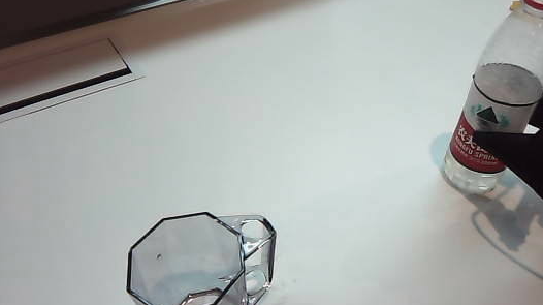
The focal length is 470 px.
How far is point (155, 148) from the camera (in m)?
0.533
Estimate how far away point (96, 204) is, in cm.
47.6
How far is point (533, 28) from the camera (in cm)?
38.6
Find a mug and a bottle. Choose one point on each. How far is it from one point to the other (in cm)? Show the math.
Mug: at (201, 267), depth ~ 39.4 cm
Bottle: at (517, 60), depth ~ 39.6 cm
Gap in the image plane ~ 31.7 cm
Depth gap = 39.6 - 39.4 = 0.2 cm
Straight-line distance = sqrt(gap in the image plane**2 + depth gap**2) = sqrt(31.7**2 + 0.2**2) = 31.7 cm
